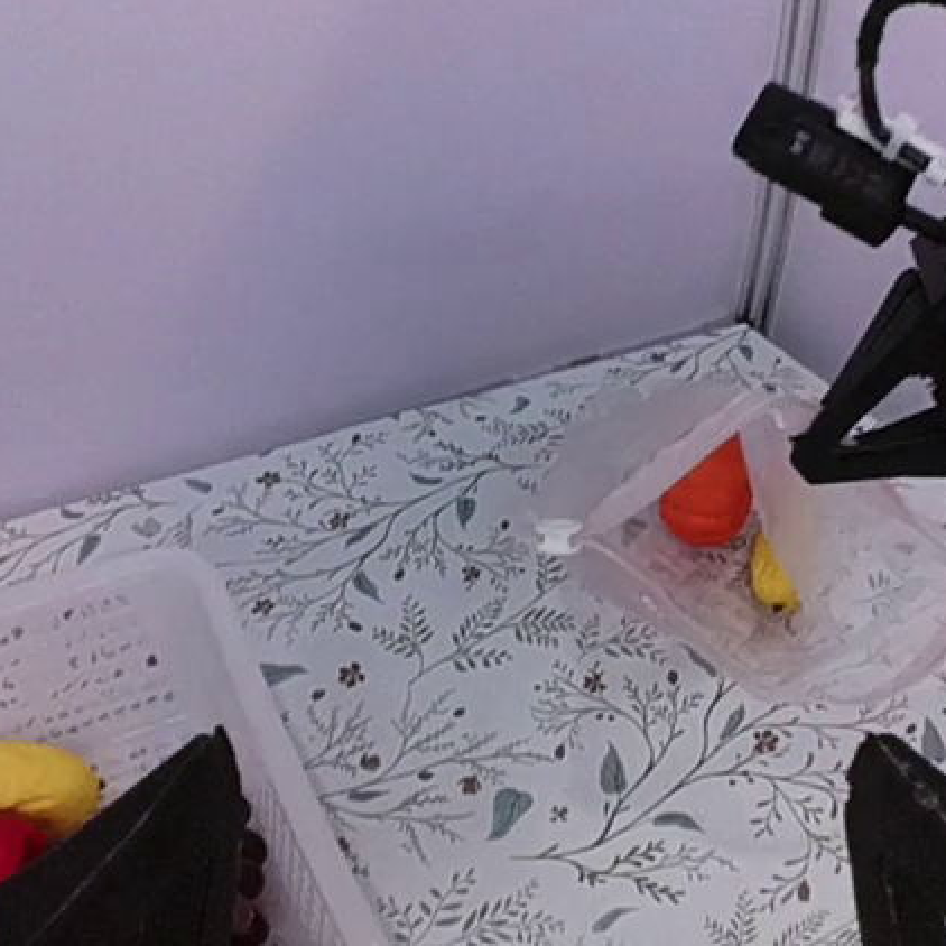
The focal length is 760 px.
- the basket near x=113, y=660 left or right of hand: left
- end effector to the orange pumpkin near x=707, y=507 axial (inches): 13.6
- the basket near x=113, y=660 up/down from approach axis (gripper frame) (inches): 7.6 down
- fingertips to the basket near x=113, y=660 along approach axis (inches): 7.6
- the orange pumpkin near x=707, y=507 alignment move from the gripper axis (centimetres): 10.5 to the right, 18.6 down
